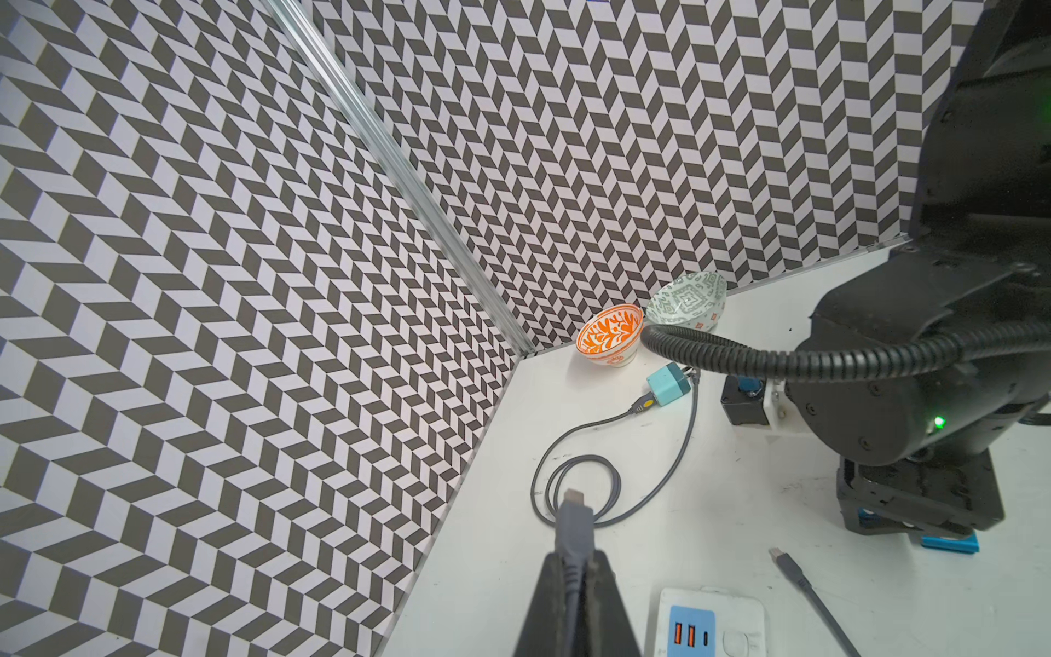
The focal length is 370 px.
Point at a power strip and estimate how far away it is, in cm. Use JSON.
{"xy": [709, 623], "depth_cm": 28.6}
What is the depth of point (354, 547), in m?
0.464
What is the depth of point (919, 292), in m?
0.137
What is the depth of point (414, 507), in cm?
54.2
